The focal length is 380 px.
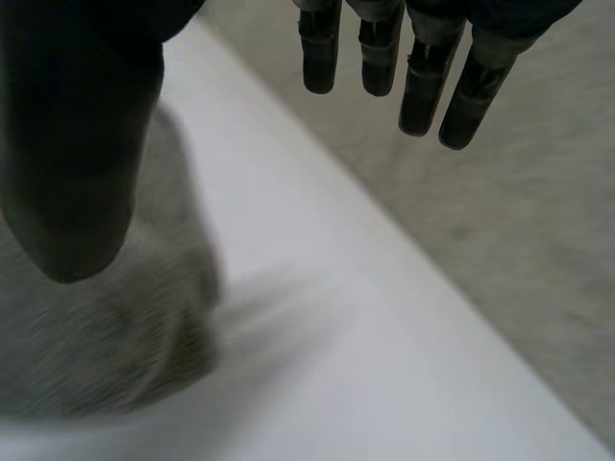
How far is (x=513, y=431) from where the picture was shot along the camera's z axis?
0.455 meters

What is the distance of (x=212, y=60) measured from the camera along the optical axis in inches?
29.99

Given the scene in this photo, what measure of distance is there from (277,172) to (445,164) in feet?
0.924

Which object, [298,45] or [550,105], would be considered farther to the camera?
[298,45]

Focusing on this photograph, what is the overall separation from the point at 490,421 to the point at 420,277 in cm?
22.2

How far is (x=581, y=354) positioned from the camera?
56.1 cm

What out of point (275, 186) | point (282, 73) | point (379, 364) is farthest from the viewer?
point (282, 73)

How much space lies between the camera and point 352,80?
70.5 cm

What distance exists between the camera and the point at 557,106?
53.5 cm

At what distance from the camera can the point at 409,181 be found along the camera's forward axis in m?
0.671

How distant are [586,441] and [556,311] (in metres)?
0.185

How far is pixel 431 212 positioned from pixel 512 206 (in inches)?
4.92

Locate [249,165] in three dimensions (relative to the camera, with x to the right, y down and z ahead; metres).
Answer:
(-0.083, -0.093, 0.573)

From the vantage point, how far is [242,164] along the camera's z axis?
1.853ft

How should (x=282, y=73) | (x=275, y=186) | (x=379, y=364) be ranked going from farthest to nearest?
(x=282, y=73) > (x=275, y=186) > (x=379, y=364)

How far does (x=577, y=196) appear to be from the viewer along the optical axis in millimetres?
537

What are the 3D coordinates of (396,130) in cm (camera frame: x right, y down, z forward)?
(16.4, -17.3, 67.2)

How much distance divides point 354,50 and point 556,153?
0.382 meters

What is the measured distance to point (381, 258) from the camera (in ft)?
1.916

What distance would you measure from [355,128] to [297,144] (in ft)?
0.379

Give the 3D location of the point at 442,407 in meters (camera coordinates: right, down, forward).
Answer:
(0.153, 0.200, 0.416)

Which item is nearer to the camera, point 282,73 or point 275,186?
point 275,186

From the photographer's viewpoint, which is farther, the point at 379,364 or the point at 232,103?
the point at 232,103
